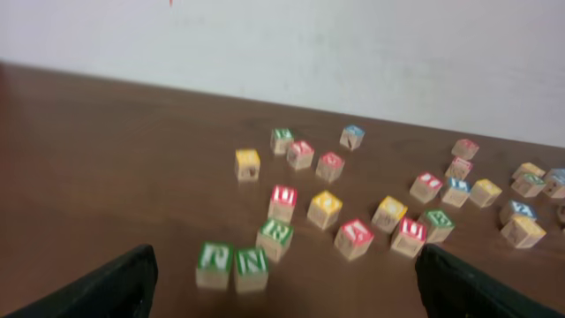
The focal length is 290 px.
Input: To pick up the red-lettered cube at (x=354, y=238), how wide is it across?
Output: about 4.2 centimetres
